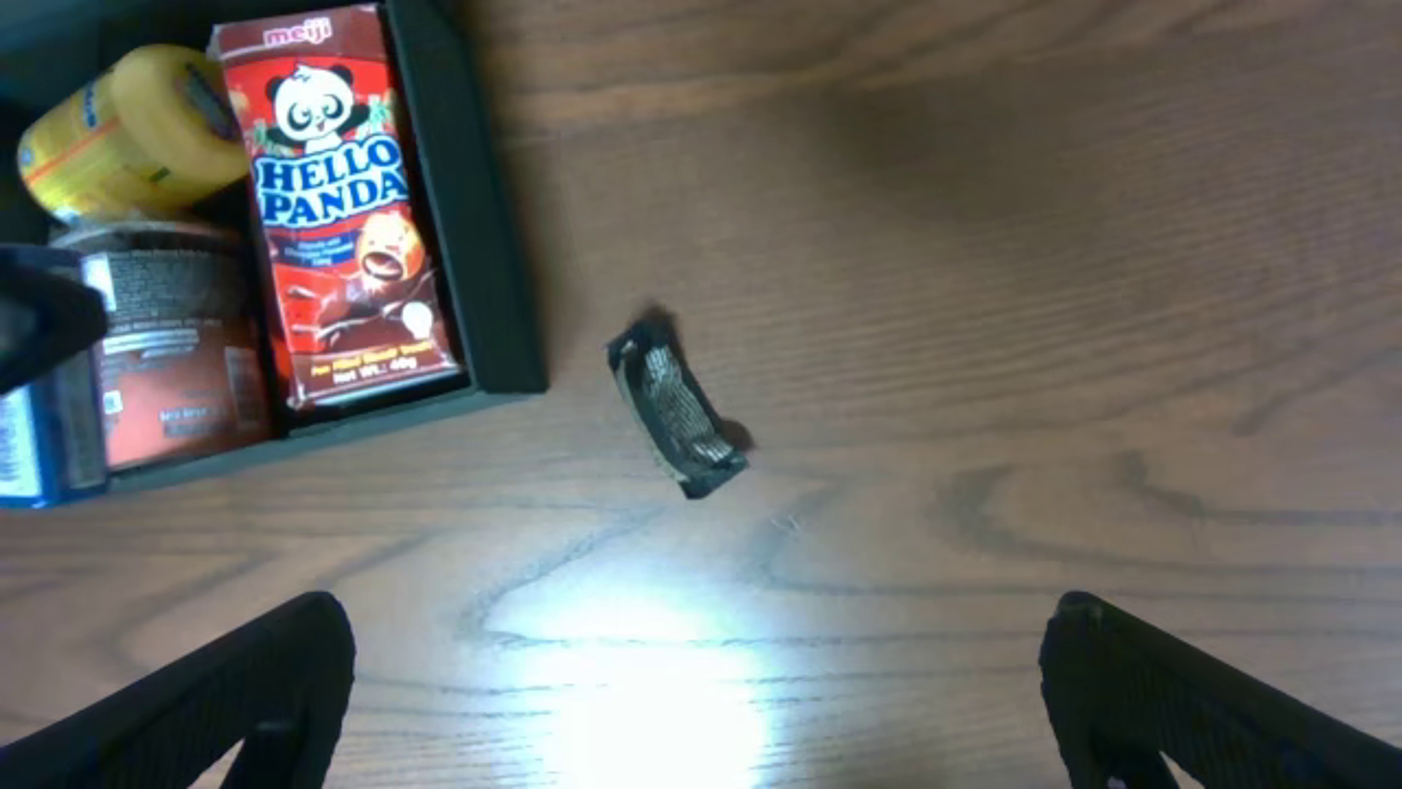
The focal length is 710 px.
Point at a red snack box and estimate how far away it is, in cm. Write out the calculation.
Location: (309, 75)
Edge pixels: (260, 219), (408, 185)
Size in pixels = √((408 − 260)² + (219 − 185)²) = 152 px
True size ≈ 5.4 cm
Distance = focal length × true size ÷ size in pixels = 710 × 5.4 ÷ 152 = 25.2 cm
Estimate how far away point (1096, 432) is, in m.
0.316
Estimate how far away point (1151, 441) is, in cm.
31.4
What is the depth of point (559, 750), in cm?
33.7
